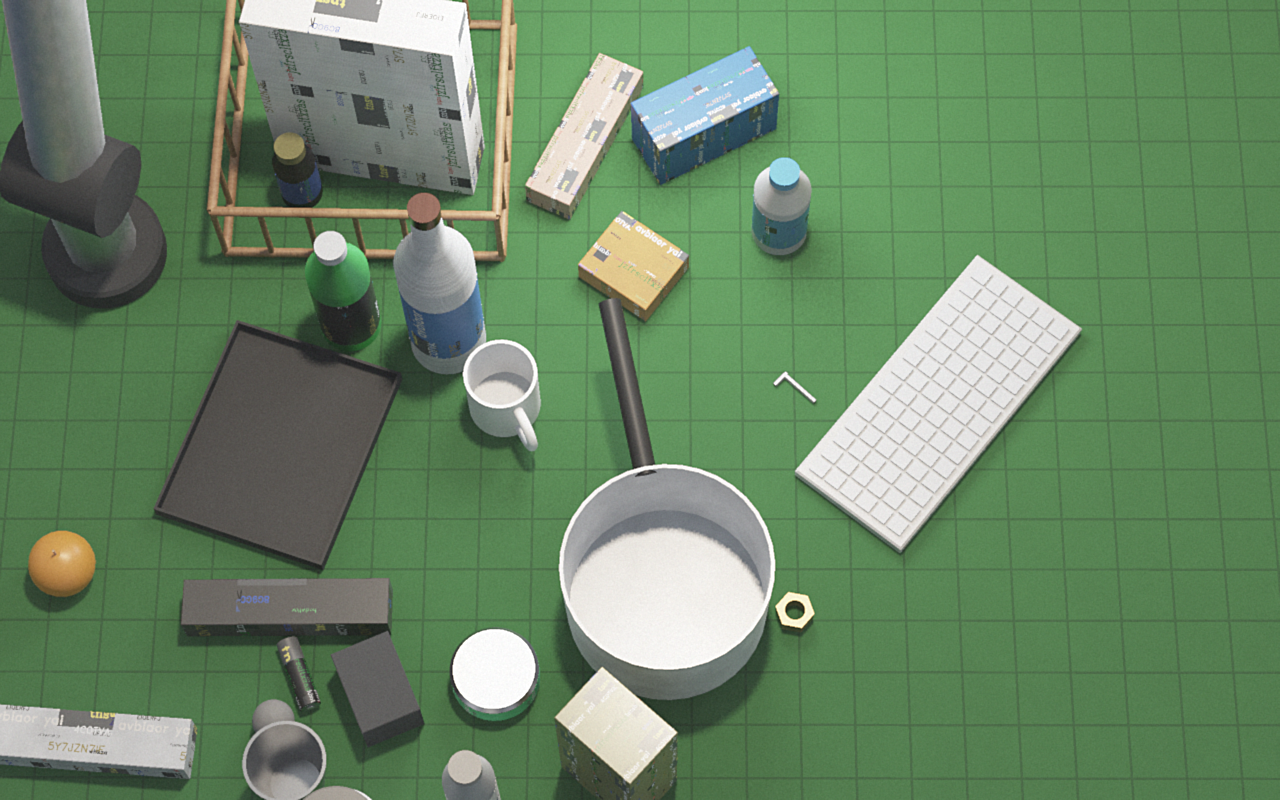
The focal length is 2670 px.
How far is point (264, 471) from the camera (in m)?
2.637
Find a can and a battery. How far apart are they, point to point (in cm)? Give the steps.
Can: pixel (494, 674), depth ≈ 252.4 cm
Battery: pixel (298, 674), depth ≈ 254.0 cm
Offset in the image plane ≈ 18.7 cm
Depth offset = 254.0 - 252.4 = 1.6 cm
Straight-line distance = √(offset in the image plane² + depth offset²) = √(18.7² + 1.6²) = 18.8 cm
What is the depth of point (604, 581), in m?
2.590
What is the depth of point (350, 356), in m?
2.667
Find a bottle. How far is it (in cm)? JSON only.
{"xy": [469, 778], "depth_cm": 236.8}
